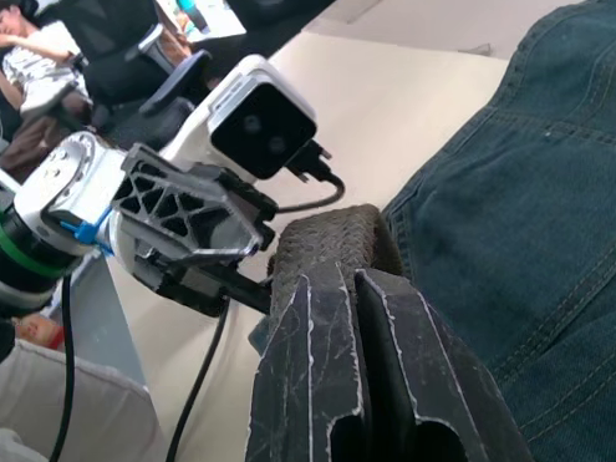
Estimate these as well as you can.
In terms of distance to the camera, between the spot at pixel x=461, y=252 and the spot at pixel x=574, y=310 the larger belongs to the spot at pixel x=461, y=252.
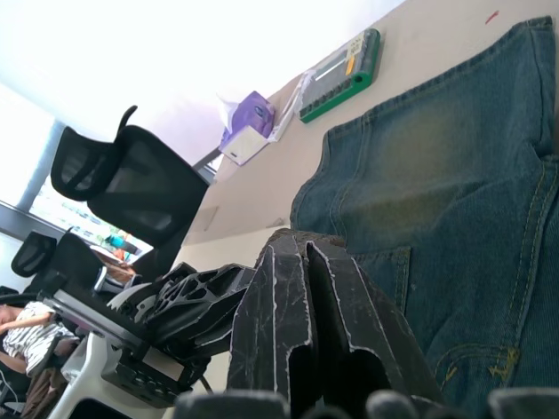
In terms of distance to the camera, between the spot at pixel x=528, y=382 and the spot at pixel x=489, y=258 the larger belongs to the spot at pixel x=489, y=258.
